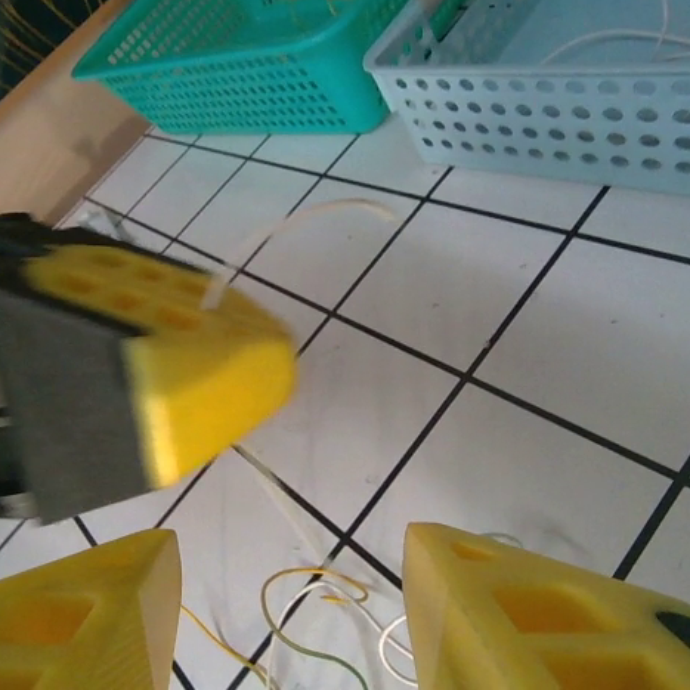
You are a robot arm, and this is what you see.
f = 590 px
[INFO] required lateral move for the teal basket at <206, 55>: left
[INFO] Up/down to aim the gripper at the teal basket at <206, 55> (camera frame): up
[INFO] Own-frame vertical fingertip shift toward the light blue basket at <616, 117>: up
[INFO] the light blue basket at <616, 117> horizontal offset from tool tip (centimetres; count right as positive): +15.8
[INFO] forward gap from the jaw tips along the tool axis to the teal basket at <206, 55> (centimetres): 40.4
